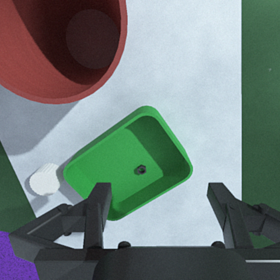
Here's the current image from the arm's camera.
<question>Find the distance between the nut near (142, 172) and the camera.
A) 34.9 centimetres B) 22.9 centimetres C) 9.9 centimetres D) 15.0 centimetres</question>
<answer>B</answer>
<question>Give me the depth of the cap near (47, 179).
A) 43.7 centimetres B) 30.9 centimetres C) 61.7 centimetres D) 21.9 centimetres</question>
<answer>D</answer>
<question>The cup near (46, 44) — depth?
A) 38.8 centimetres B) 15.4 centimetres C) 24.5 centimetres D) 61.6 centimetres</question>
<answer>B</answer>
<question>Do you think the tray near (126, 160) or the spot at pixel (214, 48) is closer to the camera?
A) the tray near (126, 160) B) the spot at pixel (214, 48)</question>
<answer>B</answer>
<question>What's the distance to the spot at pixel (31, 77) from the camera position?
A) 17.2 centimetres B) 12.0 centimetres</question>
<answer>B</answer>
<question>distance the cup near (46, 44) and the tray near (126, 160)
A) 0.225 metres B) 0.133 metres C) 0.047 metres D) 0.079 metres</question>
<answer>B</answer>
